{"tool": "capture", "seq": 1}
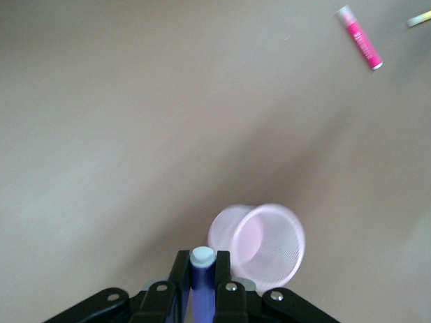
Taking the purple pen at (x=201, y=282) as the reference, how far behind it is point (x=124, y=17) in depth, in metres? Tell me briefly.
0.232 m, approximately.

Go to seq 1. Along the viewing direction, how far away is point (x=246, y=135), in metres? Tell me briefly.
Close to 0.413 m.

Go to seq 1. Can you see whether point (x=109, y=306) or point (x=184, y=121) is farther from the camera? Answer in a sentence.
Point (x=184, y=121) is more distant.

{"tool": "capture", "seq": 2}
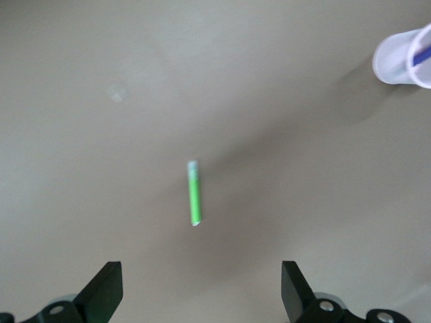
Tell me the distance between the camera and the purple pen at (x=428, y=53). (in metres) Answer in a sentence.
It's about 0.400 m away.

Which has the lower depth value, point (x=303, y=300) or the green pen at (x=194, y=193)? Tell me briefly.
Point (x=303, y=300).

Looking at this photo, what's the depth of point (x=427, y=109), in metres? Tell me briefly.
Roughly 0.485 m.

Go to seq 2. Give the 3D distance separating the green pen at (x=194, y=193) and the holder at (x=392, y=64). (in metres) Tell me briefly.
Best guess: 0.406 m.

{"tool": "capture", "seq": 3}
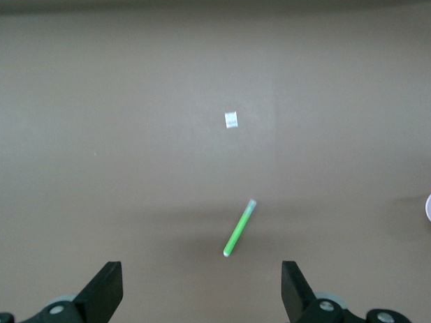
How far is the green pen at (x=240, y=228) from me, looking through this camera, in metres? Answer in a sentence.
It's about 0.567 m away.

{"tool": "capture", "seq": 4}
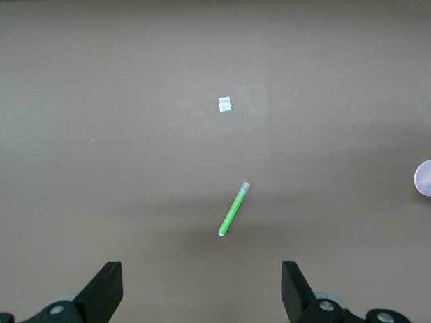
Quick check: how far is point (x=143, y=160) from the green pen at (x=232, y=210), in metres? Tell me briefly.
About 0.227 m apart.

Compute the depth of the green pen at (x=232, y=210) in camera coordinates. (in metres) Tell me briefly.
Approximately 0.590 m.

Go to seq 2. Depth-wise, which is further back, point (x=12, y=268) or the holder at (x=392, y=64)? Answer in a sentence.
It would be point (x=12, y=268).

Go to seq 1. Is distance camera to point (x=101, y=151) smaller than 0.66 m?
yes

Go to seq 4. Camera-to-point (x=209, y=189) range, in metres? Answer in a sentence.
The camera is 0.599 m from point (x=209, y=189).

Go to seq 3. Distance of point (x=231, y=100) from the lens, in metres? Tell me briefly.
Roughly 0.570 m.

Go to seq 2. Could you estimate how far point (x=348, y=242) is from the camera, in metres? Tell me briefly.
Somewhere near 0.565 m.

